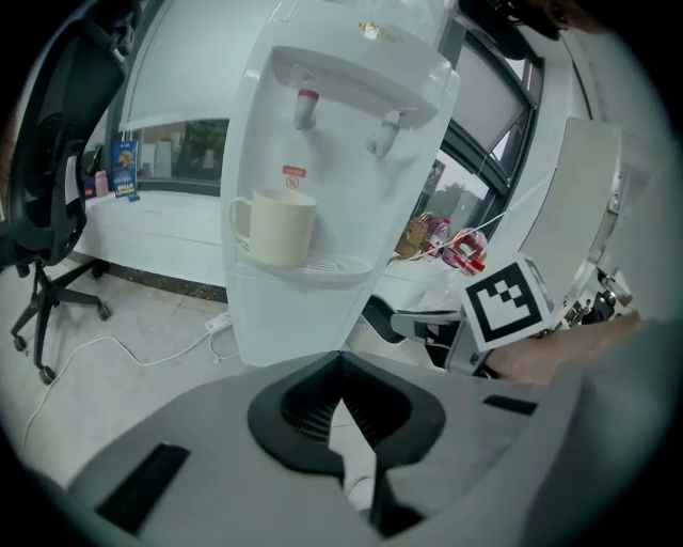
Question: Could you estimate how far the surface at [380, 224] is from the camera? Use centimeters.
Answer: The camera is 27.2 cm from the surface at [380, 224].

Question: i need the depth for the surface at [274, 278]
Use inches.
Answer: 10.6 in.

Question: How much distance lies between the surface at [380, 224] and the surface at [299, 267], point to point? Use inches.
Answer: That's roughly 6.2 in.

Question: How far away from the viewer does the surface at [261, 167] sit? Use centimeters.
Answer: The camera is 19.3 cm from the surface at [261, 167].

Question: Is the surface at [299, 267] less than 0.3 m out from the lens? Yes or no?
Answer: Yes.

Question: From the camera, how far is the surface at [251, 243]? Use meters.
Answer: It's roughly 0.196 m from the lens.

